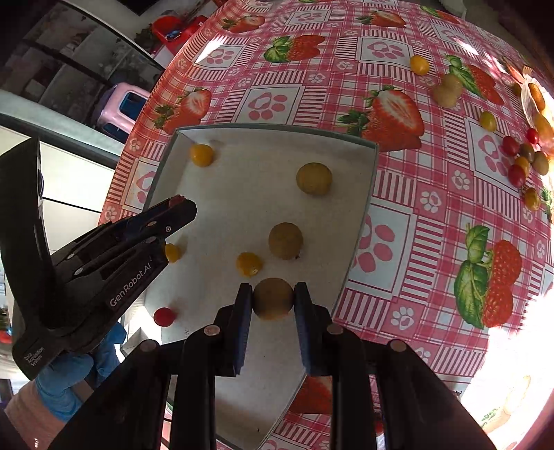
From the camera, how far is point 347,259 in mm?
150

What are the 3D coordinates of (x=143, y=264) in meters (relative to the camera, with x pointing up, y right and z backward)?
(-0.014, -0.064, -0.092)

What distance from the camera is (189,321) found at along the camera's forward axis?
7.69 inches

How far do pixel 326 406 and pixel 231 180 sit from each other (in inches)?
9.04

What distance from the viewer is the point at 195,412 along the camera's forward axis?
39 millimetres

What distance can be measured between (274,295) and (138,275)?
71 millimetres

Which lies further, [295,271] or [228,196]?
[228,196]

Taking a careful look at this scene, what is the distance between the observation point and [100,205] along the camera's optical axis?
100.9 cm

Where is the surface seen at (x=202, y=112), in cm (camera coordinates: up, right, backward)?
(16.6, -9.3, -24.1)

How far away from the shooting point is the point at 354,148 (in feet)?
0.447

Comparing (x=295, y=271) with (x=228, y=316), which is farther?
(x=295, y=271)

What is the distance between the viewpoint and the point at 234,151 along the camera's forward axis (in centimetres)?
20.4

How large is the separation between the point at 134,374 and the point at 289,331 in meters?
0.128

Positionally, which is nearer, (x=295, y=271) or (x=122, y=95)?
(x=295, y=271)

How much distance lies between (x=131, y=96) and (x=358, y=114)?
1499 mm

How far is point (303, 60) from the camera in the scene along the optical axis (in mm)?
196

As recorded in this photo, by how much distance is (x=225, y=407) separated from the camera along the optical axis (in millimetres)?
168
